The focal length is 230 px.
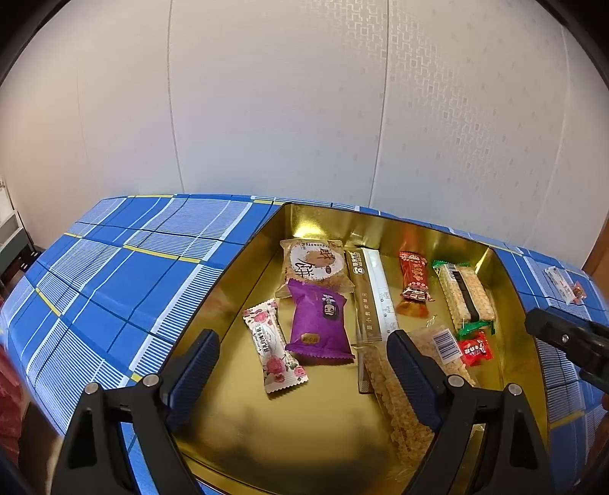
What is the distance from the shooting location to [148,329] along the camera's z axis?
18.8 cm

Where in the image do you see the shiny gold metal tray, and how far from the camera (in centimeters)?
(304,426), 13.8 centimeters

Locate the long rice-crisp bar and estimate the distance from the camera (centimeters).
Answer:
(396,411), 12.3 centimeters

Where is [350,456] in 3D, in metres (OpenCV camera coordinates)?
(0.033, 0.132, 0.120)

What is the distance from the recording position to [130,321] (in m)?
0.191

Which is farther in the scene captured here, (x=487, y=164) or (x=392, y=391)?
(x=487, y=164)

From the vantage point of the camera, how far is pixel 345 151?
13.59 inches

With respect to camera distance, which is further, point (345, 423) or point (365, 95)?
point (365, 95)

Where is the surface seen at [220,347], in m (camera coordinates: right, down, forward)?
(-0.070, 0.069, 0.184)

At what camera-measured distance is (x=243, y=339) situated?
0.191 meters

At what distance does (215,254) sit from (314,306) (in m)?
0.160

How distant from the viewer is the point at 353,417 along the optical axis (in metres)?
0.143

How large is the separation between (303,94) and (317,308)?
0.323 m

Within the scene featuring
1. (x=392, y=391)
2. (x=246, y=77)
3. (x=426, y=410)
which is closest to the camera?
(x=426, y=410)

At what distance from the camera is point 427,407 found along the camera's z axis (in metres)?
0.063

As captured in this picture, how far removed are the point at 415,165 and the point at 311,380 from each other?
0.354m

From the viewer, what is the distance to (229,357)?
0.177m

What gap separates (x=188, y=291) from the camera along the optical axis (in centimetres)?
22.9

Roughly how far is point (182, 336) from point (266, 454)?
0.100 meters
